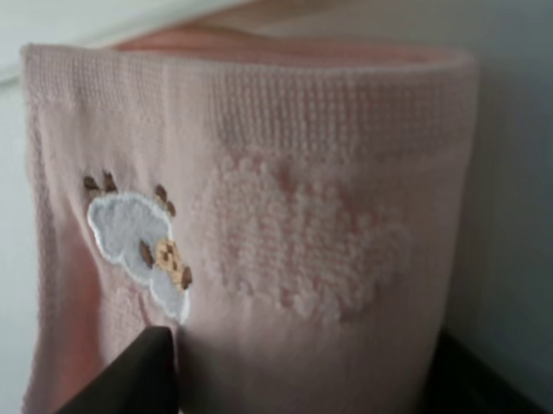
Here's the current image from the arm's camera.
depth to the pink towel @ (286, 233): 0.091 meters
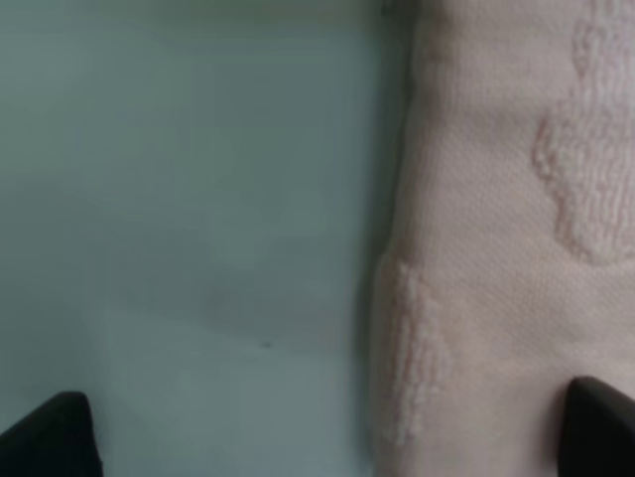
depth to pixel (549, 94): 0.108 meters
